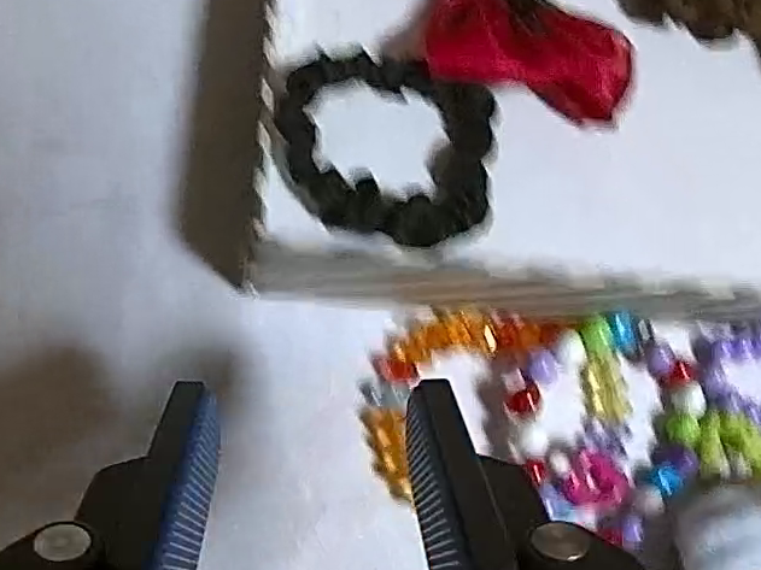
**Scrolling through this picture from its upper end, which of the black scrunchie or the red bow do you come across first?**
the red bow

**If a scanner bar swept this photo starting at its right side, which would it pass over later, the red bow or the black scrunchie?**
the black scrunchie

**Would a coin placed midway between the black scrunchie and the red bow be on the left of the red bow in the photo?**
yes

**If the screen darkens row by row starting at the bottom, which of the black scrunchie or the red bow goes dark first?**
the black scrunchie

